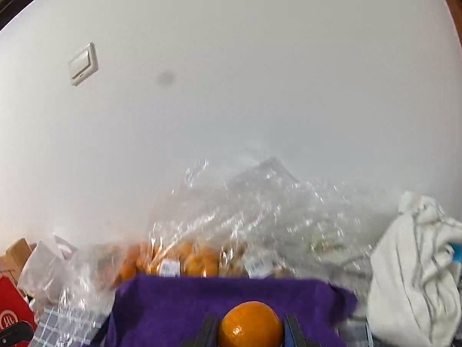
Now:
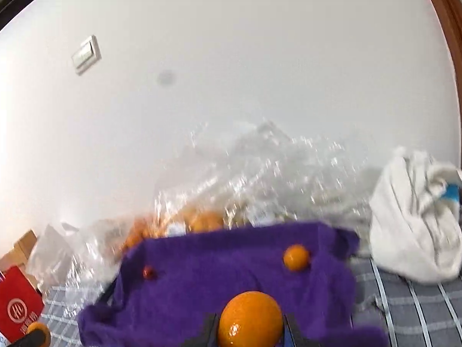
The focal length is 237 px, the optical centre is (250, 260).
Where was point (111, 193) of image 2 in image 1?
[105, 215]
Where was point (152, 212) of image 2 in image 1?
[146, 242]
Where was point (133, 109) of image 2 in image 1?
[130, 130]
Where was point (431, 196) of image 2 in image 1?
[436, 266]
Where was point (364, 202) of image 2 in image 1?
[365, 254]
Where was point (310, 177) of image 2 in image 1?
[311, 222]
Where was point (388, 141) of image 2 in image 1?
[395, 185]
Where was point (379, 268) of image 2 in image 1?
[374, 336]
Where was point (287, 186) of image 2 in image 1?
[287, 232]
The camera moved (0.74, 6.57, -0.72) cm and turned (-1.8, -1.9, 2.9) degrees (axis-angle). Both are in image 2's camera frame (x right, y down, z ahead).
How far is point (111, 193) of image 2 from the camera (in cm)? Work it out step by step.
In image 1: (105, 215)
Lens distortion: too large to triangulate
Depth by eye ≈ 54.3 cm
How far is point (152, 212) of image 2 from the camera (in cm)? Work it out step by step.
In image 1: (146, 242)
Lens distortion: too large to triangulate
Depth by eye ≈ 48.3 cm
